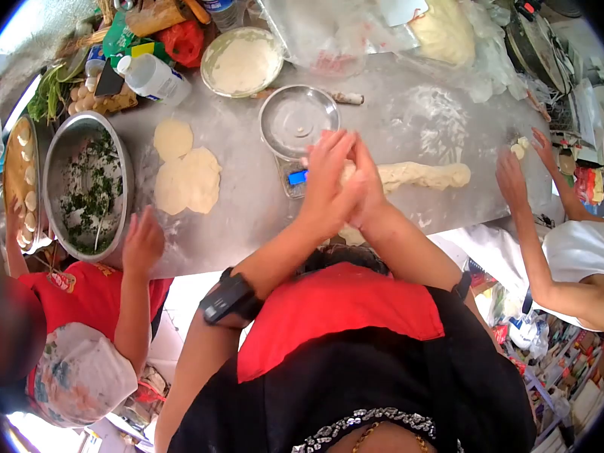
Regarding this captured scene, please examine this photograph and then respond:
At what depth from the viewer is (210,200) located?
19.67 inches

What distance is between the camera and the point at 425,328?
0.570 feet

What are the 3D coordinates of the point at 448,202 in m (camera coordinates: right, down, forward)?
(0.407, -0.068, 0.548)

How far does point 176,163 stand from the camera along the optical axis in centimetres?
47.6

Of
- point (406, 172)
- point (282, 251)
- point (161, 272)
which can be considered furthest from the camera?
point (161, 272)

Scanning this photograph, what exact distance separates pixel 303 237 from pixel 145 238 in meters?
0.324

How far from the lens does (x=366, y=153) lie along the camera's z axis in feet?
0.910

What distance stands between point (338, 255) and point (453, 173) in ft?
1.225

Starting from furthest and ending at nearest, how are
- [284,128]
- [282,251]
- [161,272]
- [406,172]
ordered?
[161,272], [406,172], [284,128], [282,251]

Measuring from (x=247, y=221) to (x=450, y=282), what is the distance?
42.9cm

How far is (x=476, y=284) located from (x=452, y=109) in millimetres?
1599

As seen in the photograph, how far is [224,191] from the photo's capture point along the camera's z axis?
502mm

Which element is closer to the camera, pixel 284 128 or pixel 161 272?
pixel 284 128

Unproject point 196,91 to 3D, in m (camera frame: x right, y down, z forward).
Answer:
(-0.246, -0.320, 0.436)

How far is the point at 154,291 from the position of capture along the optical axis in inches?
25.01

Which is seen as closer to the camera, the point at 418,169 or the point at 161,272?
the point at 418,169

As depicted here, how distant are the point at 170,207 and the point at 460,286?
0.603m

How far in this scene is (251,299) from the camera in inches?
11.28

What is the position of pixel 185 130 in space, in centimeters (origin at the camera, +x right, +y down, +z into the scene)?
(-27.1, -22.5, 45.8)

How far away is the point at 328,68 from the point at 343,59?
0.048 meters

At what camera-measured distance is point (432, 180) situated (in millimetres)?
496

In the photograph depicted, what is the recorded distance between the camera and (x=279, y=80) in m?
0.437
